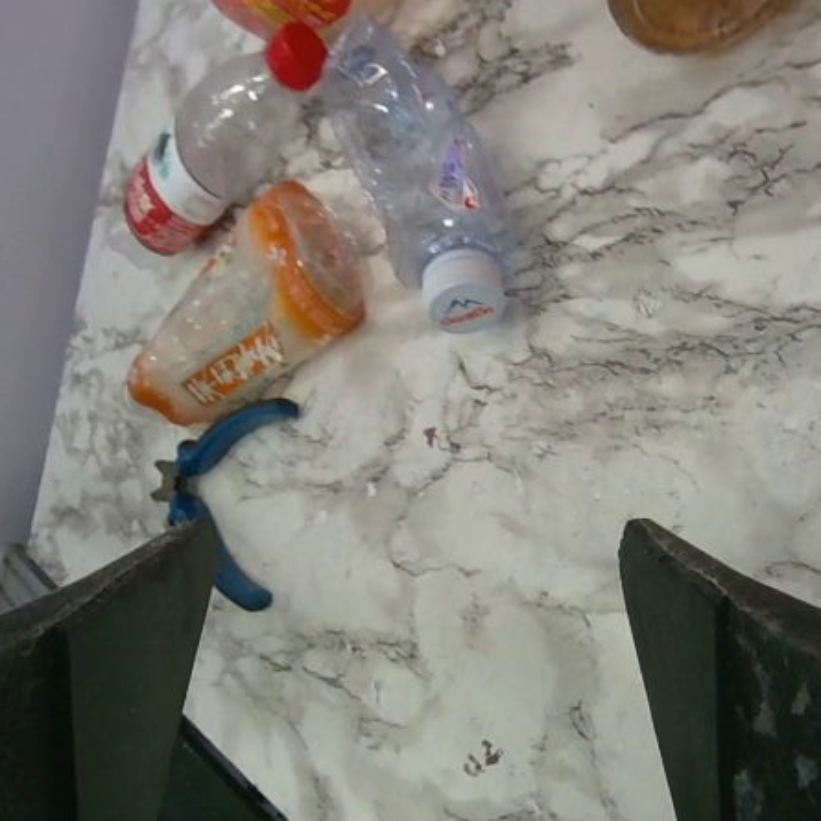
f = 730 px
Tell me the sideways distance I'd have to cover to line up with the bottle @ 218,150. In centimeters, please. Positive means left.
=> +12.5
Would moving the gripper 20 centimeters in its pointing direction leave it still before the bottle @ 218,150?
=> yes
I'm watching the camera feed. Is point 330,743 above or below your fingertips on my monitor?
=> below
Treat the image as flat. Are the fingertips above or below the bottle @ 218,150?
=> below
